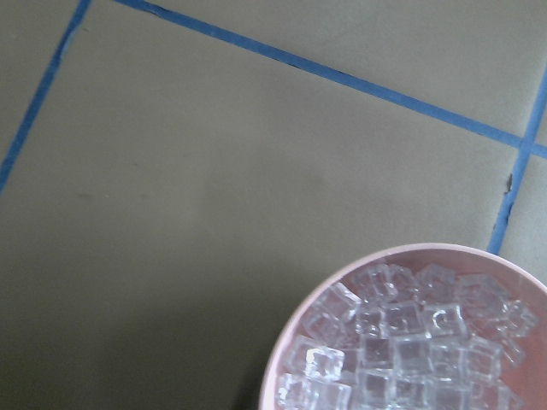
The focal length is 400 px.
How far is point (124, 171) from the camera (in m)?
0.33
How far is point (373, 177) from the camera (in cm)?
33.8
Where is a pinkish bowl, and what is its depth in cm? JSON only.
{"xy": [526, 379], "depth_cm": 27.8}
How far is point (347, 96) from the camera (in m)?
0.34
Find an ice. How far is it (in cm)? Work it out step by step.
Location: (443, 320)
Edge pixels: (424, 323), (463, 320)
Span in the image = sqrt((463 - 424)^2 + (323 - 320)^2) = 39 px
Actual span: about 2.7 cm
Distance from the camera = focal length * actual span / span in the image = 400 * 2.7 / 39 = 27.7 cm
